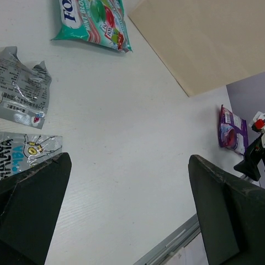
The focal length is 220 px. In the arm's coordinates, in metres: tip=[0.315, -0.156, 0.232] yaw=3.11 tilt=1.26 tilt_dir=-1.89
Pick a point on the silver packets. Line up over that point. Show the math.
Silver packets: at (14, 94)
Where the gripper would land: (31, 175)
Offset right in the image ≈ -0.039 m
Offset up in the image ≈ 0.109 m
Image right, in the arm's axes = (cos(yaw), sin(yaw)) = (cos(3.11), sin(3.11)) = (-1.000, 0.032)
Image up, in the arm's axes = (-sin(yaw), cos(yaw)) = (-0.032, -1.000)
Move = offset right * image right + offset up * image up = -0.039 * (-1.000, 0.032) + 0.109 * (-0.032, -1.000) = (0.036, -0.110) m
Target = tip + move = (0.315, -0.156) + (0.036, -0.110) = (0.351, -0.266) m
Length of the move = sqrt(0.036^2 + (-0.110)^2) = 0.116 m
Lined up before moving (within 0.02 m)? 0.116 >= 0.02, so no
